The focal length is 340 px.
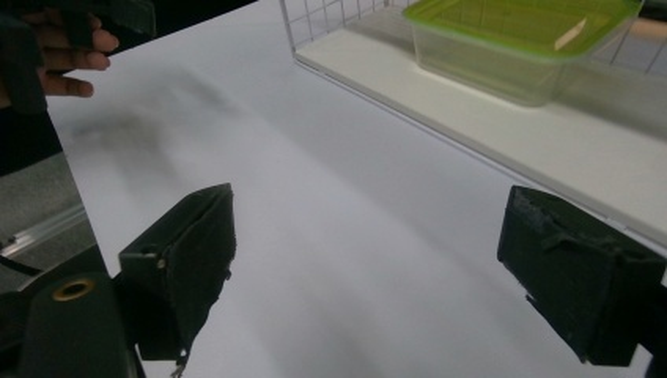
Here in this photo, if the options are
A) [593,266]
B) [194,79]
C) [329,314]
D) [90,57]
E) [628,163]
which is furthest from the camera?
[194,79]

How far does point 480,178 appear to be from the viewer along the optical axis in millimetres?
246

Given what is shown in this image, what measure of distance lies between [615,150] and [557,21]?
0.472 feet

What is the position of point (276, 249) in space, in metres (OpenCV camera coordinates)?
(-0.038, 0.040, 0.226)

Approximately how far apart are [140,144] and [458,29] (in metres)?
0.302

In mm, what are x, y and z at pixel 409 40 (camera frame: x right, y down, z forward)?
(84, -162, 373)

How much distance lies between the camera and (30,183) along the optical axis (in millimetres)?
1282

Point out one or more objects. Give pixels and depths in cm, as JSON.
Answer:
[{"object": "green lid", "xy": [519, 43], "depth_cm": 24.1}]

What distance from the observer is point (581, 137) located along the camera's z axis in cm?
23.9

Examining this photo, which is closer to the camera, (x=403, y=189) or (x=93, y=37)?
(x=403, y=189)

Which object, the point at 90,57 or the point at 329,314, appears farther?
the point at 90,57

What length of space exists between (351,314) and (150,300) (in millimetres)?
142

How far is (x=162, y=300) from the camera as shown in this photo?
0.211 ft

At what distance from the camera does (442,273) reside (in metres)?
0.200

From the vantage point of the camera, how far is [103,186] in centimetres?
29.1

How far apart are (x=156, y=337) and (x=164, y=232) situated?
0.021 meters

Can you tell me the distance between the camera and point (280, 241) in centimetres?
23.0

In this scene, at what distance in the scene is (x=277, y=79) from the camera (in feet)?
1.247
